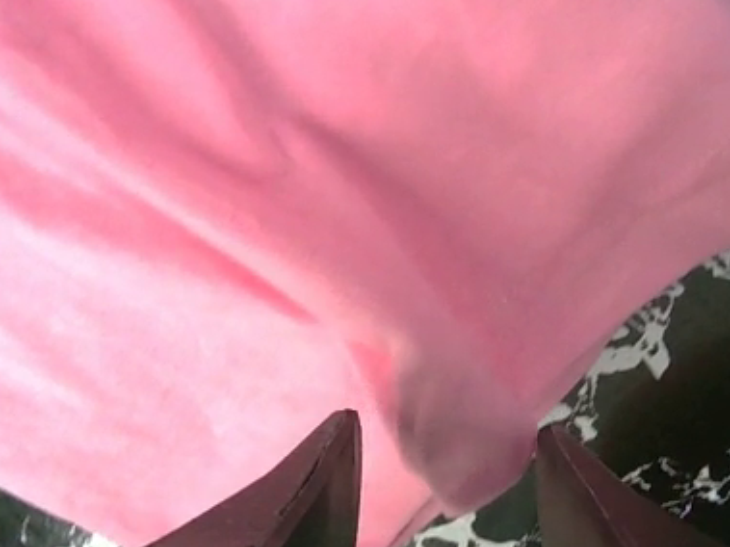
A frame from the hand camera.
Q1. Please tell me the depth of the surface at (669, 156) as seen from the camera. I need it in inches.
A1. 5.5in.

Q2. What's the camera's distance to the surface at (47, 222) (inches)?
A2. 7.0in.

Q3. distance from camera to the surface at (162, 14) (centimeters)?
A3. 14.8cm.

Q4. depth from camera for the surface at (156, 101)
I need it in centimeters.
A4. 15.2cm.

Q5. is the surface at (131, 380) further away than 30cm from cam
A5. No.

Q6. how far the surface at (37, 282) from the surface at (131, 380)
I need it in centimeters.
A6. 3.2cm.

